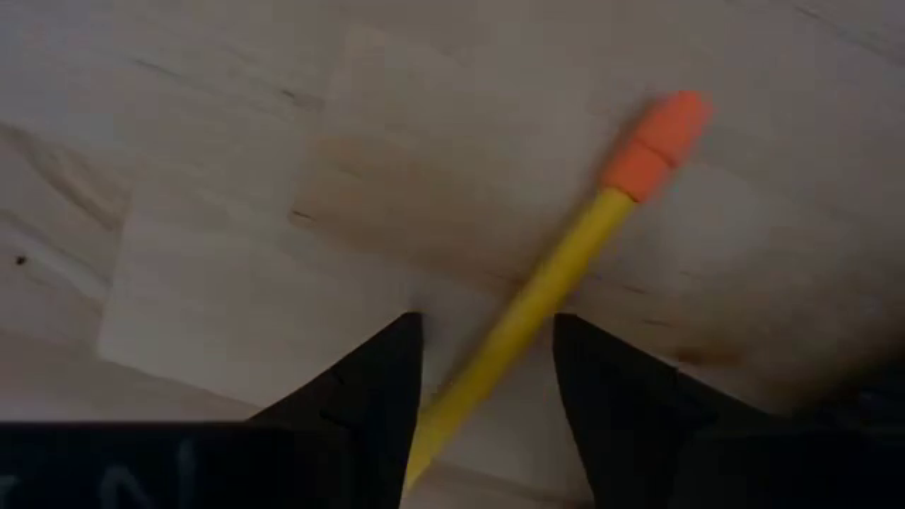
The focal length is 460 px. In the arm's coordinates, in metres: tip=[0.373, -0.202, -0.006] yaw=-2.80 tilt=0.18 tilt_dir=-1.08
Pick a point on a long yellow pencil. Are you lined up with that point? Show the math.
Long yellow pencil: pixel (545, 289)
Going straight down, the gripper lands at: (497, 338)
Gap right in the image ≈ 0.011 m
Gap up in the image ≈ 0.013 m
Image right, in the arm's axes = (cos(yaw), sin(yaw)) = (cos(-2.80), sin(-2.80)) = (-0.942, -0.335)
Image up, in the arm's axes = (-sin(yaw), cos(yaw)) = (0.335, -0.942)
Move = gap right × image right + gap up × image up = 0.011 × (-0.942, -0.335) + 0.013 × (0.335, -0.942) = (-0.006, -0.016) m
Goal = tip + move = (0.373, -0.202) + (-0.006, -0.016) = (0.367, -0.218) m
Distance to move = √((-0.006)² + (-0.016)²) = 0.017 m
Lined up (within 0.02 m)? 0.017 < 0.02, so yes
